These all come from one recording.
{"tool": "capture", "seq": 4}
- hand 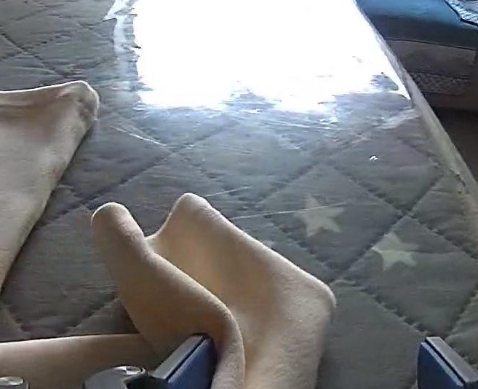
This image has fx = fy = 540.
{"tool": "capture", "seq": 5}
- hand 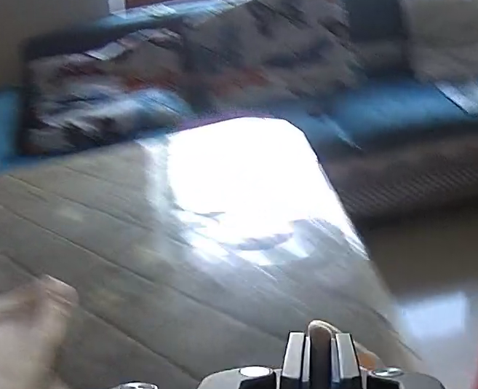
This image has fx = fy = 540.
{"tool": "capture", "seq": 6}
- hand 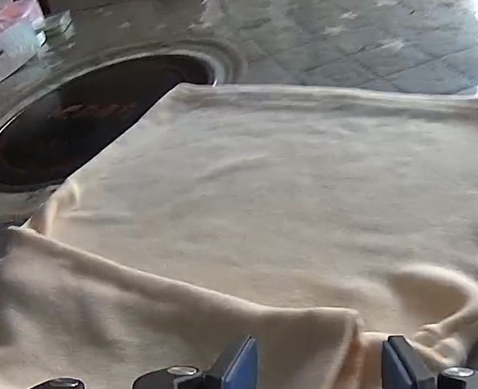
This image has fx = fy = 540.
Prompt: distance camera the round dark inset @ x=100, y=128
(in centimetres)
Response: 45.2

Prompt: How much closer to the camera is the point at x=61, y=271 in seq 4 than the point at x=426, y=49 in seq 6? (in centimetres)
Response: 21.3

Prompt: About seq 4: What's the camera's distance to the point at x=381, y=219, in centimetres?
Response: 24.4

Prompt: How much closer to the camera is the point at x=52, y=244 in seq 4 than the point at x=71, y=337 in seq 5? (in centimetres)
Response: 13.7

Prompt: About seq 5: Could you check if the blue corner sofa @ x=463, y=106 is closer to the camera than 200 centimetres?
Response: Yep

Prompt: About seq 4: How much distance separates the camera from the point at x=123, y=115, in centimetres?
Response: 29.1

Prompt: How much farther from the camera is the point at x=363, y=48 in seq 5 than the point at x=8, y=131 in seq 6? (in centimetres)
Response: 158.9

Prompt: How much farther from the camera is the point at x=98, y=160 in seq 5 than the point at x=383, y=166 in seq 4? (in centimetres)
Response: 38.9

